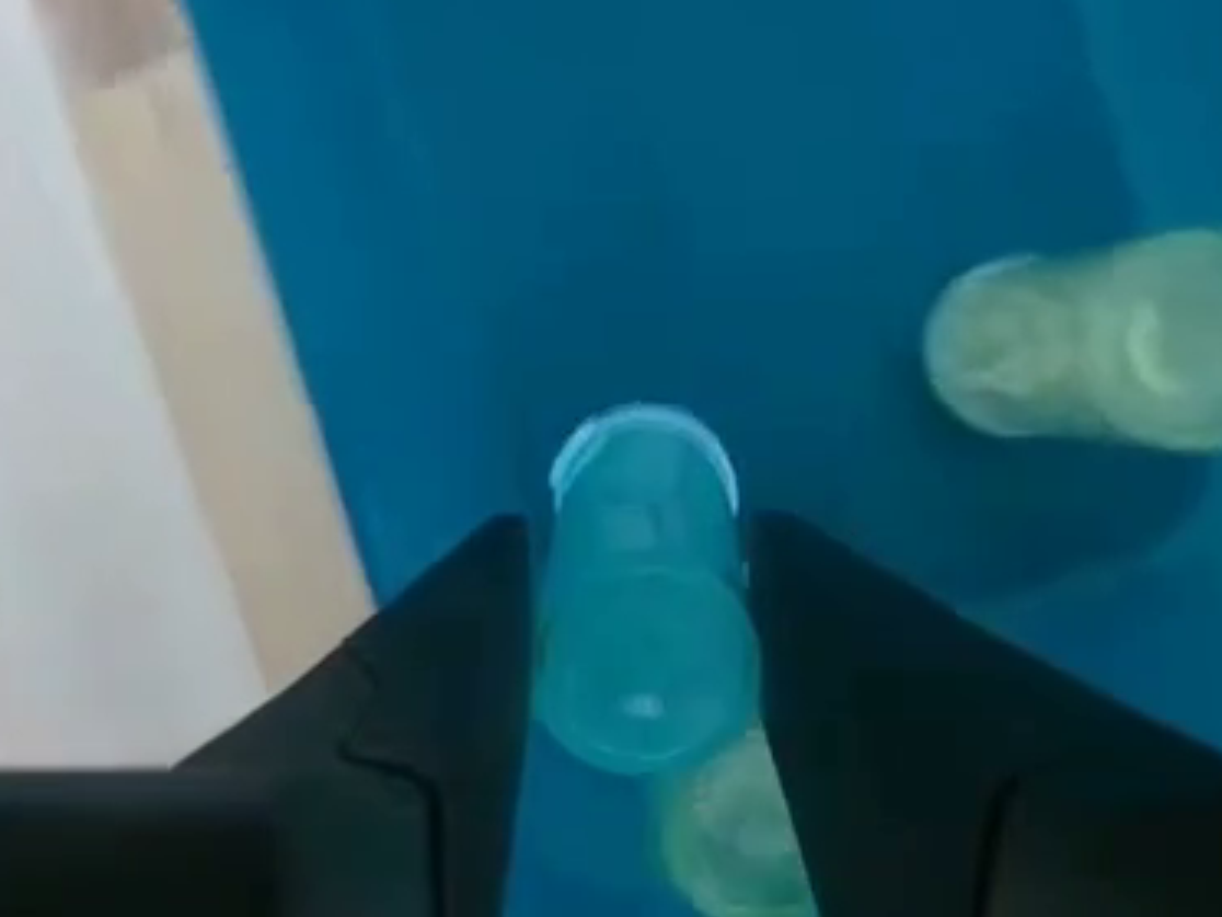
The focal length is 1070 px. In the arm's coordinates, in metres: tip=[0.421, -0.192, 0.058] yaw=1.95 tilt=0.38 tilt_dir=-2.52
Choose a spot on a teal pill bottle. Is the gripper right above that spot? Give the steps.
Teal pill bottle: pixel (638, 593)
Where the gripper would land: (642, 550)
Gap right in the image: about 0.000 m
Gap up in the image: about -0.001 m
Image right, in the arm's axes = (cos(yaw), sin(yaw)) = (cos(1.95), sin(1.95)) = (-0.370, 0.929)
Image up, in the arm's axes = (-sin(yaw), cos(yaw)) = (-0.929, -0.370)
Move = gap right * image right + gap up * image up = 0.000 * (-0.370, 0.929) + (-0.001) * (-0.929, -0.370) = (0.001, 0.000) m
Goal = tip + move = (0.421, -0.192) + (0.001, 0.000) = (0.422, -0.192) m
Length of the move = sqrt(0.001^2 + 0.000^2) = 0.001 m
Lined up (within 0.02 m)? 0.001 < 0.02, so yes
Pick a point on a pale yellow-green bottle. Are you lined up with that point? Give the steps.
Pale yellow-green bottle: pixel (1118, 340)
Where the gripper would land: (642, 550)
Gap right in the image: about 0.049 m
Gap up in the image: about 0.021 m
Image right, in the arm's axes = (cos(yaw), sin(yaw)) = (cos(1.95), sin(1.95)) = (-0.370, 0.929)
Image up, in the arm's axes = (-sin(yaw), cos(yaw)) = (-0.929, -0.370)
Move = gap right * image right + gap up * image up = 0.049 * (-0.370, 0.929) + 0.021 * (-0.929, -0.370) = (-0.038, 0.038) m
Goal = tip + move = (0.421, -0.192) + (-0.038, 0.038) = (0.383, -0.154) m
Length of the move = sqrt((-0.038)^2 + 0.038^2) = 0.054 m
Lined up (within 0.02 m)? 0.054 >= 0.02, so no
